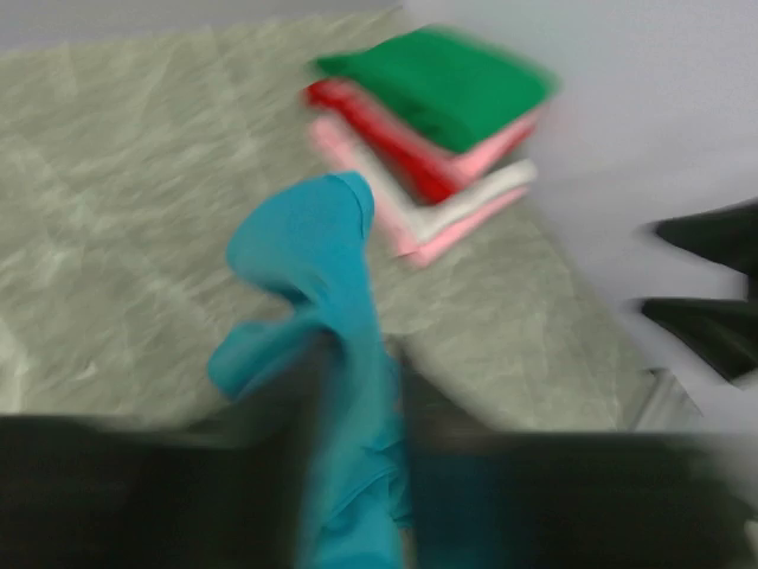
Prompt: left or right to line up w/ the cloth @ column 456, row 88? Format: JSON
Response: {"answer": "right"}

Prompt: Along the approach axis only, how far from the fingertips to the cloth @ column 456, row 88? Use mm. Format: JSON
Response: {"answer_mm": 419}

